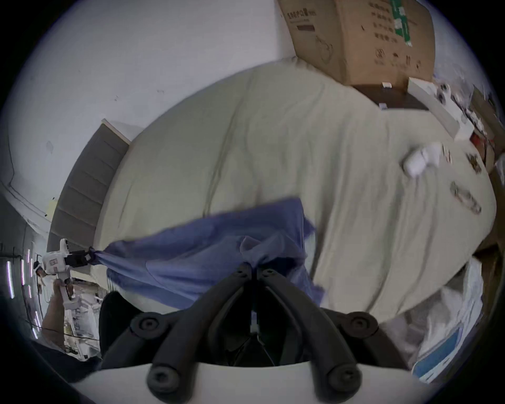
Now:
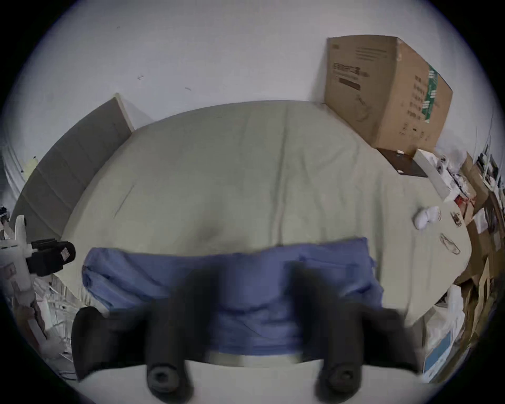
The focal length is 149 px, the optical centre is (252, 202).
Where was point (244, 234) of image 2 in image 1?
[187, 211]
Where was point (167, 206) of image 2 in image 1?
[147, 200]
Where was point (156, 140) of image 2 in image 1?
[144, 146]
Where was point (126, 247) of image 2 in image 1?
[127, 239]
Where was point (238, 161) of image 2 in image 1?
[193, 146]
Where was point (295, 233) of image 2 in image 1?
[224, 203]
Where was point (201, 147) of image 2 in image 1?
[171, 142]
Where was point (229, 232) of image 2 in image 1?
[179, 211]
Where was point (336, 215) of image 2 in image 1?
[270, 176]
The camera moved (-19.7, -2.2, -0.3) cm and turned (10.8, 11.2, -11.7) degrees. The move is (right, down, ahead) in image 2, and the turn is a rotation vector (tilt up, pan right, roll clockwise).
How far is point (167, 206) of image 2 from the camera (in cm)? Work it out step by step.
In image 1: (147, 200)
Lens distortion: too large to triangulate
Depth ≈ 33.9 cm
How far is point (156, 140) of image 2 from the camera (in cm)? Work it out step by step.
In image 1: (144, 146)
Lens distortion: too large to triangulate
Depth ≈ 61.7 cm
